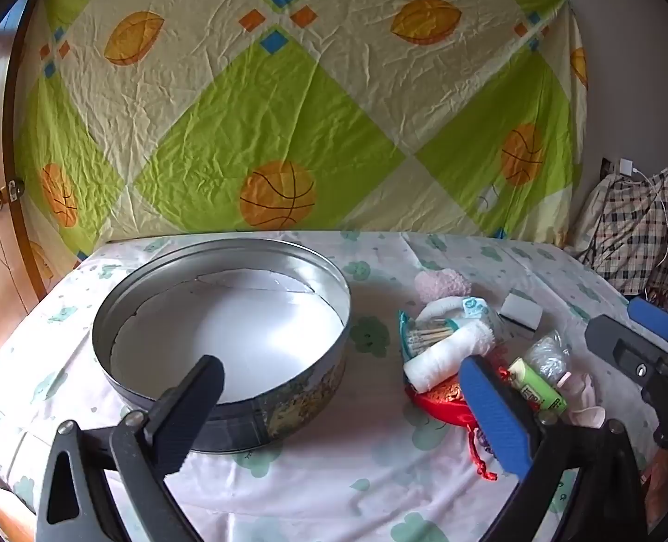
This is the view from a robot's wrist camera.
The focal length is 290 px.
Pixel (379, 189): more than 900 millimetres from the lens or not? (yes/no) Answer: No.
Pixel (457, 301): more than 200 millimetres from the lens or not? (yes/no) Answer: Yes.
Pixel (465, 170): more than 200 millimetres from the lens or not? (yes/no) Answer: Yes.
